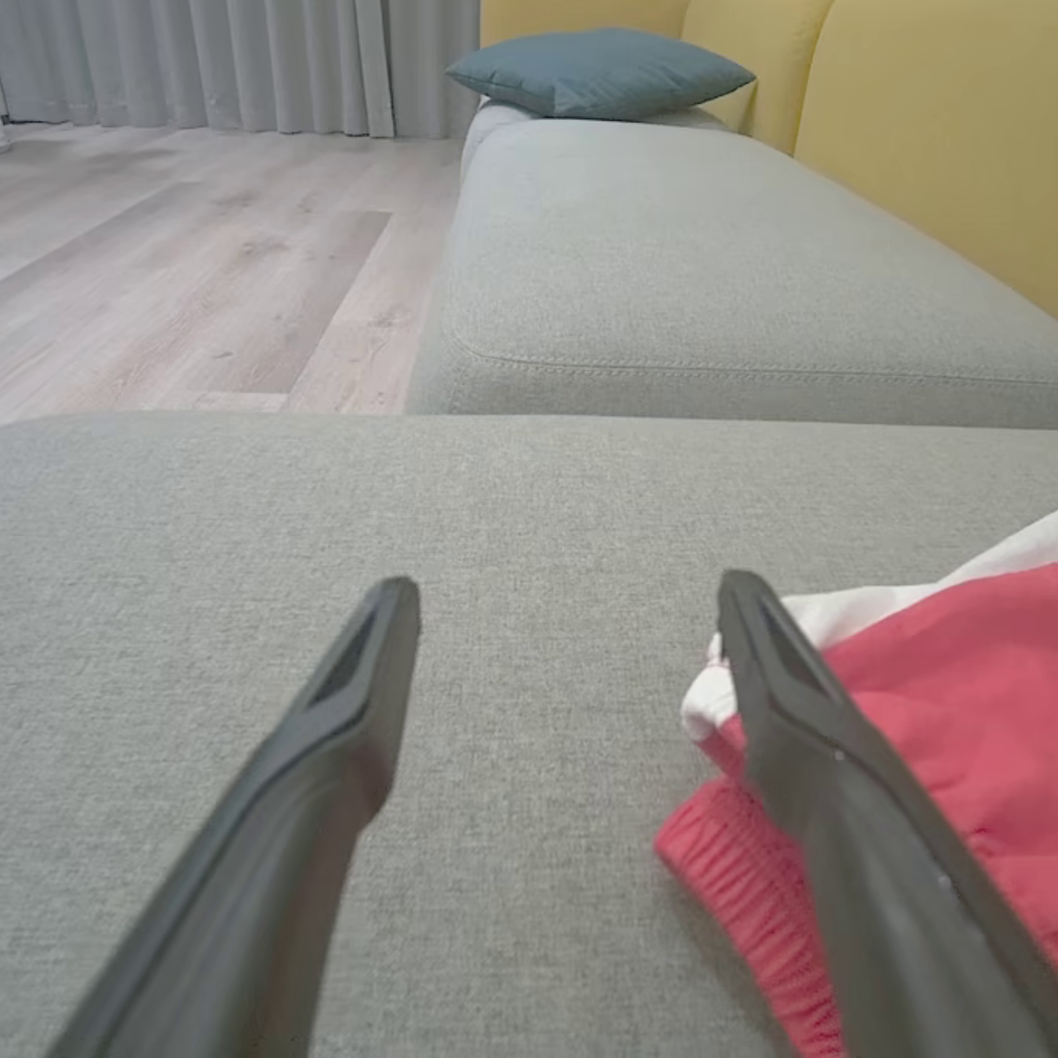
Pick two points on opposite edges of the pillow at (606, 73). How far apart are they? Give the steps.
True size ≈ 65.1 cm
Edges: (448, 73), (751, 73)
Size in pixels = 751 - 448 = 303 px
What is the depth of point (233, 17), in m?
3.041
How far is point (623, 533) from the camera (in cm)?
28.4
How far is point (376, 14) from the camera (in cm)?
306.1
